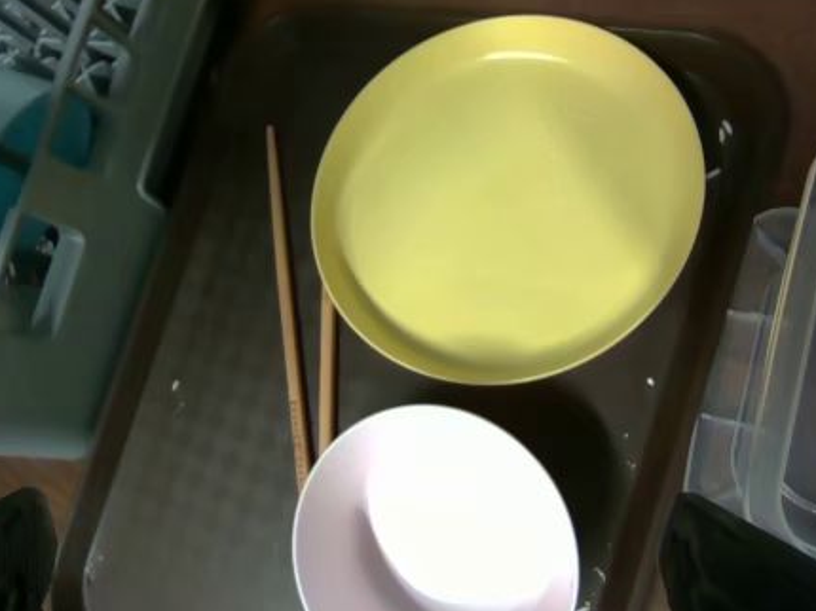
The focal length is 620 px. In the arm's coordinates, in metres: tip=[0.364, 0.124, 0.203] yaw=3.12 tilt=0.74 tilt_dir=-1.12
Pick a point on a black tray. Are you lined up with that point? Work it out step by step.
Black tray: pixel (175, 585)
Going straight down, the gripper lands at: (521, 489)
Error right in the image ≈ -0.195 m
Error up in the image ≈ -0.059 m
Image right, in the arm's axes = (cos(yaw), sin(yaw)) = (cos(3.12), sin(3.12)) = (-1.000, 0.022)
Image up, in the arm's axes = (-sin(yaw), cos(yaw)) = (-0.022, -1.000)
Move = error right × image right + error up × image up = -0.195 × (-1.000, 0.022) + (-0.059) × (-0.022, -1.000) = (0.196, 0.055) m
Target = tip + move = (0.364, 0.124) + (0.196, 0.055) = (0.560, 0.179) m
Distance to move = √(0.196² + 0.055²) = 0.204 m
Lined up (within 0.02 m)? 0.204 ≥ 0.02, so no
